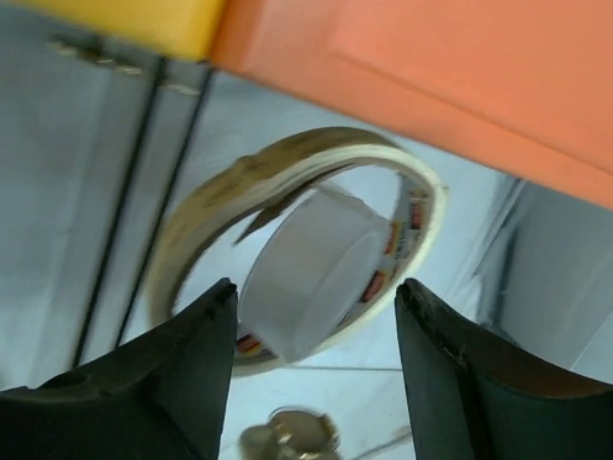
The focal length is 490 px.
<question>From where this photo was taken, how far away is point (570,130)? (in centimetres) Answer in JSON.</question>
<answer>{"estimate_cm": 10.4}</answer>
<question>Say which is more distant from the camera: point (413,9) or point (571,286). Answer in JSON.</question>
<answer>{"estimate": "point (571,286)"}</answer>
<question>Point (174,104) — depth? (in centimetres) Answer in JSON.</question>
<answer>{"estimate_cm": 21.6}</answer>
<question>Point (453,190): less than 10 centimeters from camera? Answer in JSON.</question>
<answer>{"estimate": false}</answer>
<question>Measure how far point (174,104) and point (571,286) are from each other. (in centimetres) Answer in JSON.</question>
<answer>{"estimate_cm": 34.0}</answer>
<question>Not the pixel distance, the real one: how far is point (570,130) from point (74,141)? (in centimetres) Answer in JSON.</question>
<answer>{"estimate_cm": 18.8}</answer>
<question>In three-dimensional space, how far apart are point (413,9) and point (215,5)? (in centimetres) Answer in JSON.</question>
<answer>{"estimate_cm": 3.2}</answer>
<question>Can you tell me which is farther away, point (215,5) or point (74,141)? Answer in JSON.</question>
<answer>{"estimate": "point (74,141)"}</answer>
